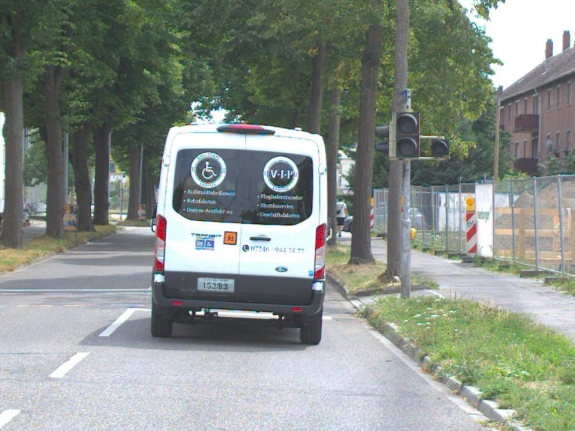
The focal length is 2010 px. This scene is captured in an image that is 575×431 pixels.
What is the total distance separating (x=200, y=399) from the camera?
16.4 metres

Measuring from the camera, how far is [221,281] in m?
22.1

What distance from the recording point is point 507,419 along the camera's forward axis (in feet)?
51.3

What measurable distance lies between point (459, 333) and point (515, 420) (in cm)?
863

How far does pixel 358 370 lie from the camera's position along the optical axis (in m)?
20.8

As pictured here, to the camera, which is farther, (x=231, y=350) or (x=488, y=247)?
(x=488, y=247)

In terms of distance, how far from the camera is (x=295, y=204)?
22.2 metres

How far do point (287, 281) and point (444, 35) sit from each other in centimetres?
2256

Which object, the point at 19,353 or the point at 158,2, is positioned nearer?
the point at 19,353

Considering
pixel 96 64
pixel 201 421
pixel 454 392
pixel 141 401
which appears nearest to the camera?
pixel 201 421

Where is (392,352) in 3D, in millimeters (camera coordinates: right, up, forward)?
(1242, -1616, 23927)

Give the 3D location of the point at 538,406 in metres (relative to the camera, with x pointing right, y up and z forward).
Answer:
(1.97, -1.49, 15.78)

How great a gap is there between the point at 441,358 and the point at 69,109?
43169 millimetres

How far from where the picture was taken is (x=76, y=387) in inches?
675

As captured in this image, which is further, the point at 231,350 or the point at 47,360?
the point at 231,350

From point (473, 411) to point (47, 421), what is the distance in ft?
13.3

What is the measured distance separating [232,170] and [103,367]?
146 inches

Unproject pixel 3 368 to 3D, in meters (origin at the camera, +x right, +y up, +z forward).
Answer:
(-2.69, -1.44, 19.05)

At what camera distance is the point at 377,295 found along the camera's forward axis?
35.6 metres

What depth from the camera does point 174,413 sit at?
49.9 feet

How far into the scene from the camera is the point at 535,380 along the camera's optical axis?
58.5 feet

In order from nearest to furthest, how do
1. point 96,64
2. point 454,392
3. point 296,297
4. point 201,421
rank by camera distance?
point 201,421
point 454,392
point 296,297
point 96,64

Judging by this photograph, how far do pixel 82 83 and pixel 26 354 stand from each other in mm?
43137
